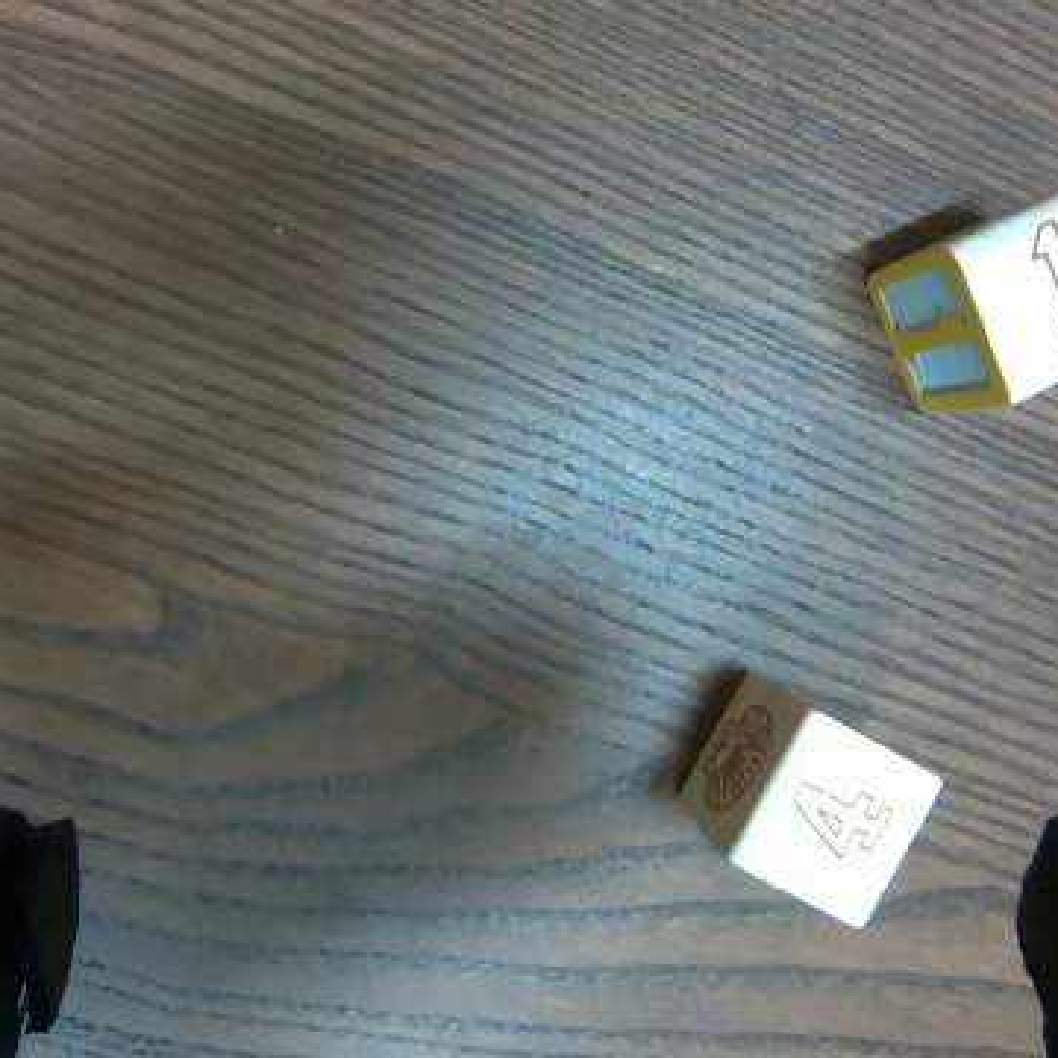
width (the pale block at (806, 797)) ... 38 millimeters.
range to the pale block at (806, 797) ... 162 millimeters.
